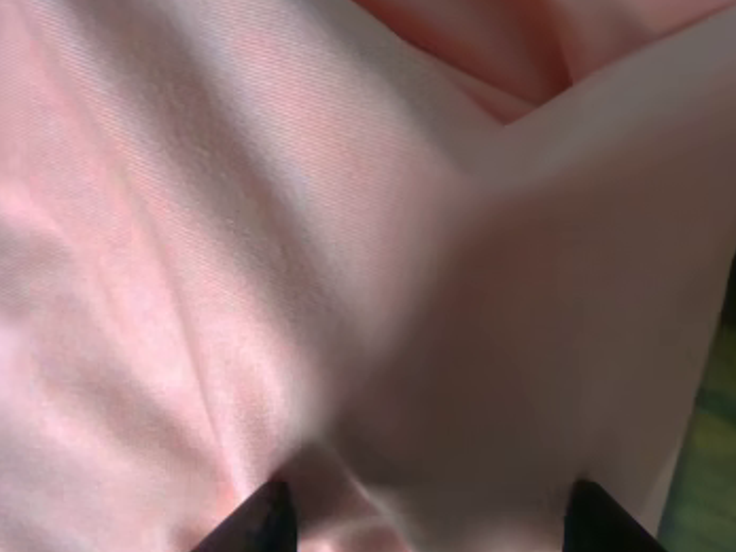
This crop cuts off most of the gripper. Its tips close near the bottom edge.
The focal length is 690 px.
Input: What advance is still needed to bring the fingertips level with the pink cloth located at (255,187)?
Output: The approach-axis offset between the TCP and the pink cloth is 2.3 cm.
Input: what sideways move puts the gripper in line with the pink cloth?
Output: The arm's lateral step to align the jaws with the pink cloth is 2.5 cm to the left.
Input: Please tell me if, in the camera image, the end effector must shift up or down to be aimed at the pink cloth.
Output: Pointing the TCP at the pink cloth means moving it in the image up.
